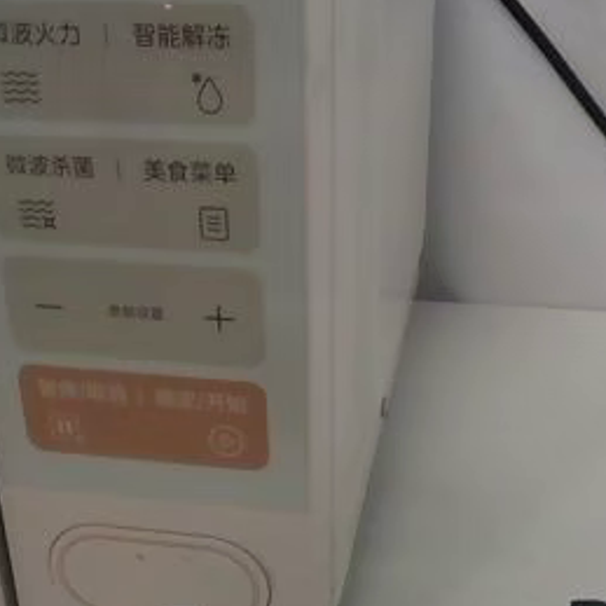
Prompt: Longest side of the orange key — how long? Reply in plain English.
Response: About 2.3 inches, I think.

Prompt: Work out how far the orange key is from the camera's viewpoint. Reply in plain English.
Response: About 8.3 inches from the camera.

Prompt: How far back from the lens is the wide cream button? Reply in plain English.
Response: I'd say 9.1 inches.

